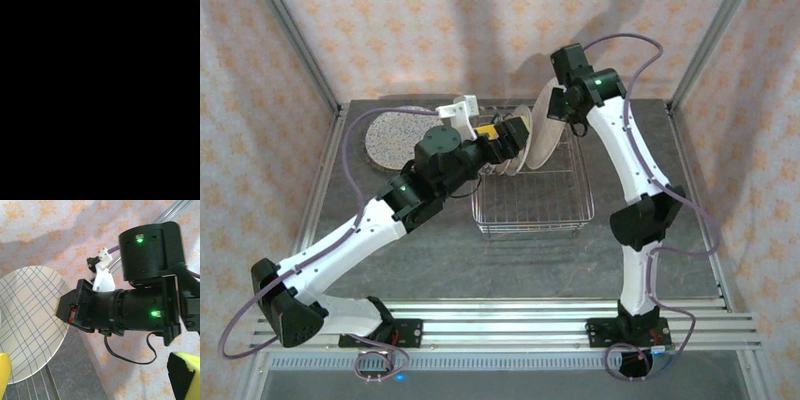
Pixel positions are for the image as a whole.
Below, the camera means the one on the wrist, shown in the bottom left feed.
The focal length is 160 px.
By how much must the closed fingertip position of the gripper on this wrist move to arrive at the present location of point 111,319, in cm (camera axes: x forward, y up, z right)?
(12.2, 1.0, 2.1)

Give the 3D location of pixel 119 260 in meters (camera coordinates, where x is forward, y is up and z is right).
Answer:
(0.786, 0.188, 0.090)

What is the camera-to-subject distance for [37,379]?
18.90 inches

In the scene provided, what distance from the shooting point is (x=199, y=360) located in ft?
0.274

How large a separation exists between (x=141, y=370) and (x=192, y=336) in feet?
0.783

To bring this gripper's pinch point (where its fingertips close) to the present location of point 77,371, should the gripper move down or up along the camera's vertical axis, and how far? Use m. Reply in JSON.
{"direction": "down", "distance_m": 0.242}

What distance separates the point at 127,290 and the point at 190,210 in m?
0.649

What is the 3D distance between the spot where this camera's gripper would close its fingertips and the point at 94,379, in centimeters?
64.8

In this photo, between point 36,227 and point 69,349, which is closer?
point 36,227

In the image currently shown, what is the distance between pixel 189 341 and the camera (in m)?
0.598

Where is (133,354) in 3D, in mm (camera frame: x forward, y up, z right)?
(703, -230, 139)

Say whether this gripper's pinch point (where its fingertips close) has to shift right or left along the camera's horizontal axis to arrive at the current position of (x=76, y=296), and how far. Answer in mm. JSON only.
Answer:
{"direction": "left", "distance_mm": 27}

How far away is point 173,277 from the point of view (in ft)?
0.629

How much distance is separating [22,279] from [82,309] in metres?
0.220

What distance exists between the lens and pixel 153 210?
66.2 cm

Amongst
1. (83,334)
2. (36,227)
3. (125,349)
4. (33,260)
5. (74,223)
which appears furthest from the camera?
(83,334)

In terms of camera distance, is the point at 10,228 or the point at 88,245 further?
the point at 88,245

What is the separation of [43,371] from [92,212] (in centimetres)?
55.0

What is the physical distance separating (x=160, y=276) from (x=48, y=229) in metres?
0.454

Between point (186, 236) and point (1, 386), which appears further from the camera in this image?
point (186, 236)

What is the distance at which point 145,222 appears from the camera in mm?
693

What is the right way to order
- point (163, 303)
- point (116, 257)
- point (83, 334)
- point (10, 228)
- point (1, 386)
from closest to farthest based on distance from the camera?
point (1, 386)
point (163, 303)
point (10, 228)
point (116, 257)
point (83, 334)

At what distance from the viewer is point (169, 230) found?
0.182 metres

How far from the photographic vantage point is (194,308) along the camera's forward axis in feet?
0.528

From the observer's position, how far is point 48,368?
529 millimetres

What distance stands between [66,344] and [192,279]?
593 mm

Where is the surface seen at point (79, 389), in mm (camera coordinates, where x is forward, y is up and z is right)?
(579, -322, -73)
